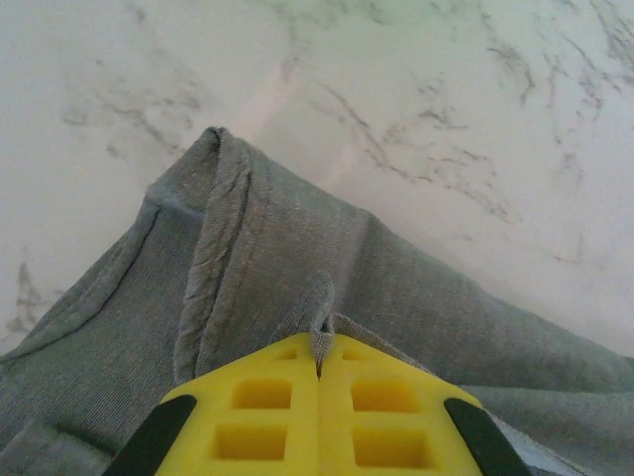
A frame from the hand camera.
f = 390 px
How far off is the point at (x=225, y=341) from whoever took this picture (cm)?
Depth: 11.1 cm.
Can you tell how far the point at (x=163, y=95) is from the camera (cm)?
I'd estimate 12.3 cm.
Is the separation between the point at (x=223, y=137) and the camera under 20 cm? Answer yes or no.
yes
